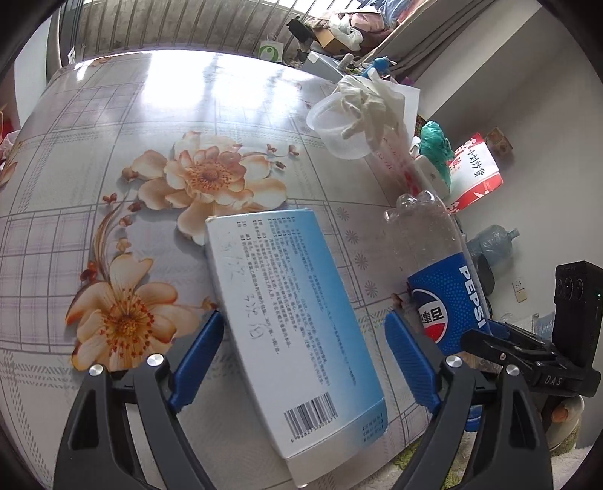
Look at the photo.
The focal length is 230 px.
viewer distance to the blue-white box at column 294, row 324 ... 11 cm.
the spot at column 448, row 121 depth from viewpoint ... 108 cm.
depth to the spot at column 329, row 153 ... 24 cm.
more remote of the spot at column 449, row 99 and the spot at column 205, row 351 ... The spot at column 449, row 99.
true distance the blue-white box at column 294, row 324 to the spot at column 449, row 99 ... 152 cm.
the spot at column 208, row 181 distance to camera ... 16 cm.
